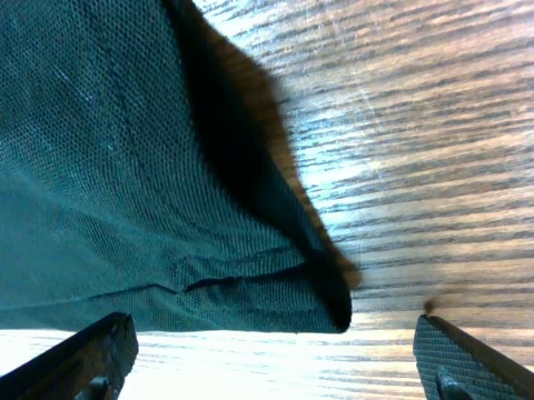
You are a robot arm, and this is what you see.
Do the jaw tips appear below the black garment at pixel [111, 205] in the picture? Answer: Yes
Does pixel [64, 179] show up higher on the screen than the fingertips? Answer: Yes
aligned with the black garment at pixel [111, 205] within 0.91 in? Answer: No
